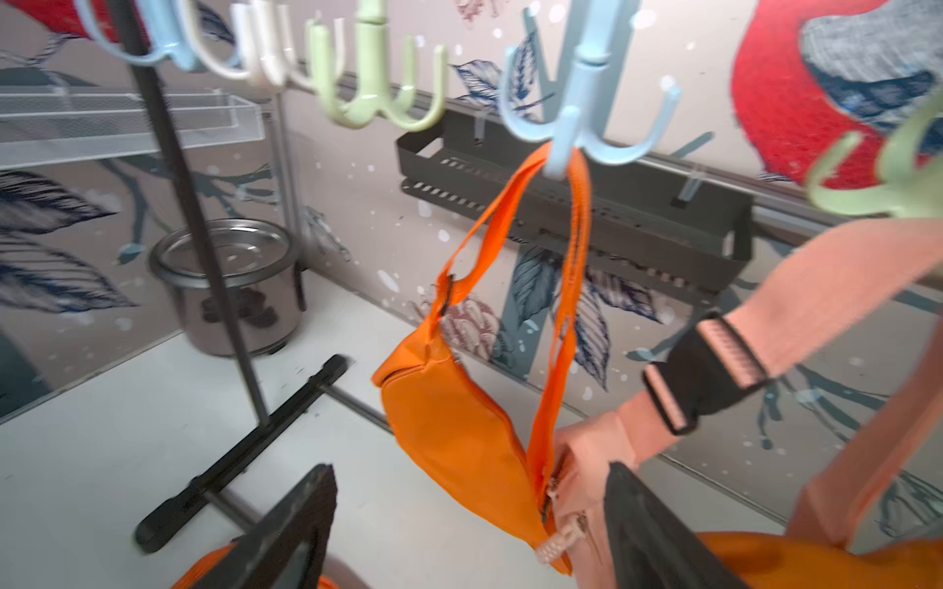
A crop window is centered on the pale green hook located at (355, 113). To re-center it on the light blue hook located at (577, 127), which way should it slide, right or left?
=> right
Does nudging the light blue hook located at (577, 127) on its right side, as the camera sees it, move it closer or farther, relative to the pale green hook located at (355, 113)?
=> closer
